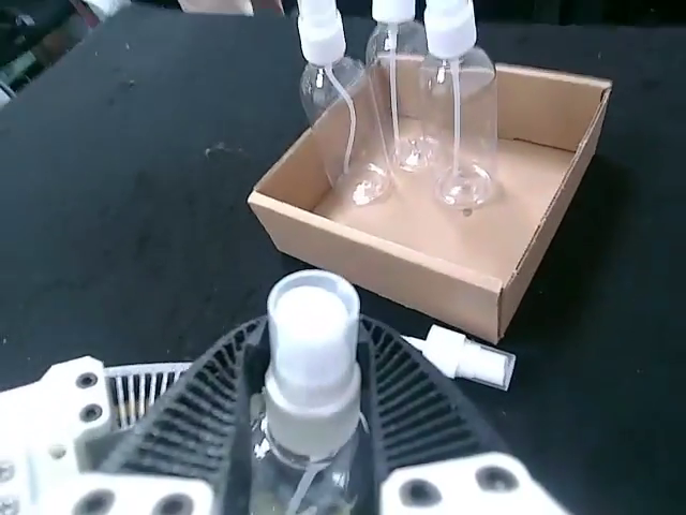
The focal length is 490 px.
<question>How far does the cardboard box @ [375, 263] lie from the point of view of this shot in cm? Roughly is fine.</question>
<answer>25 centimetres.</answer>
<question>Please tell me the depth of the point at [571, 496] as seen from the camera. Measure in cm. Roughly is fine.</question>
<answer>20 centimetres.</answer>
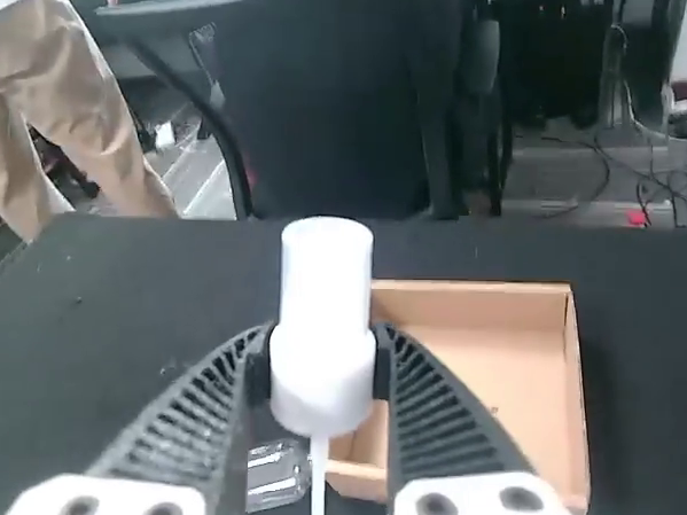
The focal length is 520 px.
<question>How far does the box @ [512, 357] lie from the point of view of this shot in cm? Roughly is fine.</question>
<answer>40 centimetres.</answer>
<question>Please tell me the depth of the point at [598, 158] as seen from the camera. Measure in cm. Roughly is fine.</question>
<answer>137 centimetres.</answer>
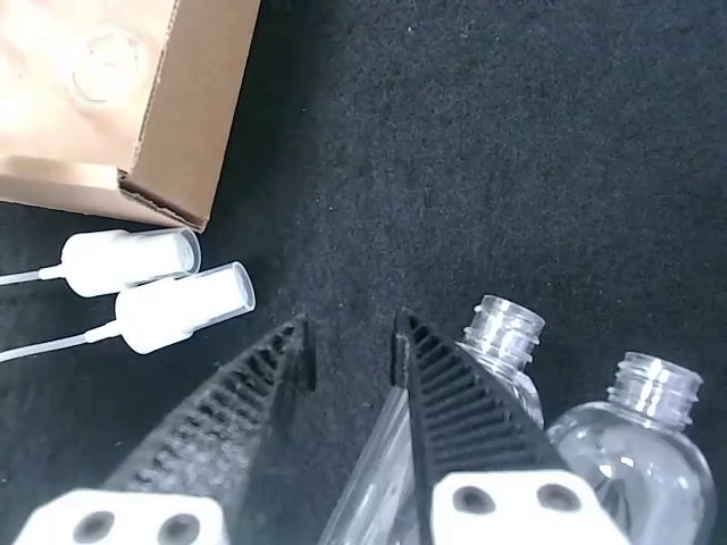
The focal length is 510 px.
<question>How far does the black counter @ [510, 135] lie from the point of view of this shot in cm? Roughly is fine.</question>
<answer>21 centimetres.</answer>
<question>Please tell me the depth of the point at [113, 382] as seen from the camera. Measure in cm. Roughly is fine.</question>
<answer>23 centimetres.</answer>
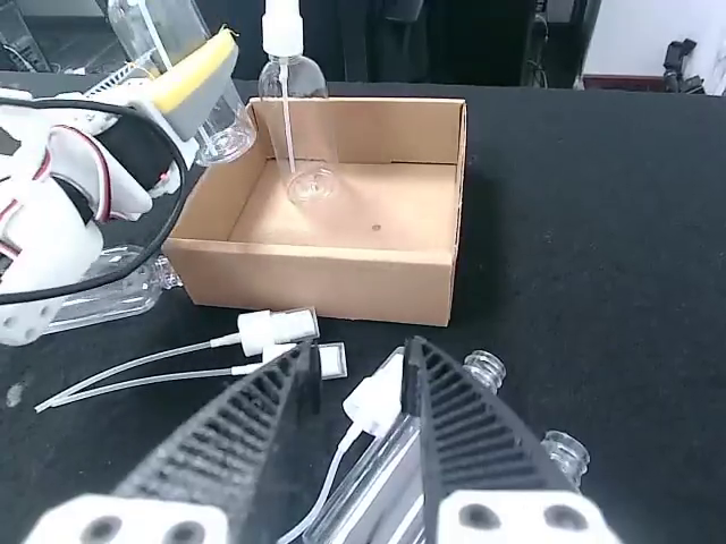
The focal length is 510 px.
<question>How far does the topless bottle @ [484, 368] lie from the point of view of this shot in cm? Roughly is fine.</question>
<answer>23 centimetres.</answer>
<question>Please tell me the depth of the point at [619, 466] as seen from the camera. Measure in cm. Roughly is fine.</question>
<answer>22 centimetres.</answer>
